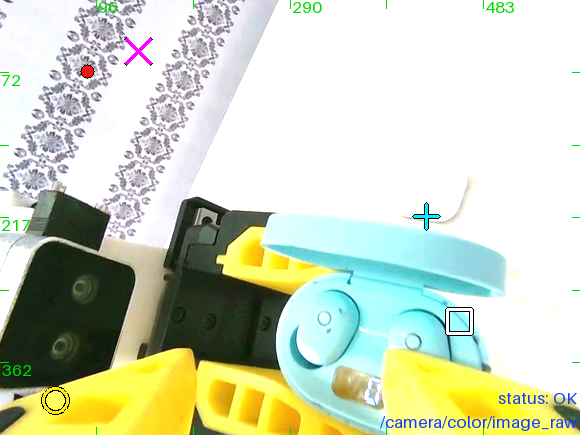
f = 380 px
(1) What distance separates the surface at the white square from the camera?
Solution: 0.095 metres.
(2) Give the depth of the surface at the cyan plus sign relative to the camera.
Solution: 0.285 metres.
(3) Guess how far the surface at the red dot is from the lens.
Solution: 0.546 metres.
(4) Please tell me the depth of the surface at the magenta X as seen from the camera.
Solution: 0.577 metres.
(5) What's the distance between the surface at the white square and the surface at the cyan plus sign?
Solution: 0.201 metres.
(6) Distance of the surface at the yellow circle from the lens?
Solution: 0.065 metres.
